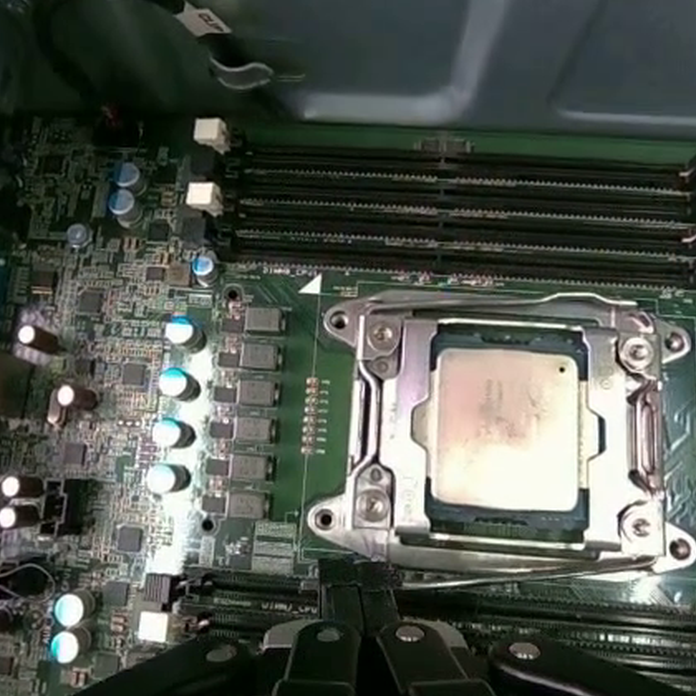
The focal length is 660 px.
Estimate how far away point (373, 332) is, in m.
0.183
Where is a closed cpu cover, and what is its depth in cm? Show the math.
Location: (512, 320)
Edge pixels: (501, 297), (501, 580)
Span in pixels = 580 - 297 = 283 px
Real span ≈ 7.7 cm
Distance from the camera = focal length · real span / span in pixels = 660 · 7.7 / 283 = 18.0 cm
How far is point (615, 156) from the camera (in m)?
0.195
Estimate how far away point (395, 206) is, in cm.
19.7
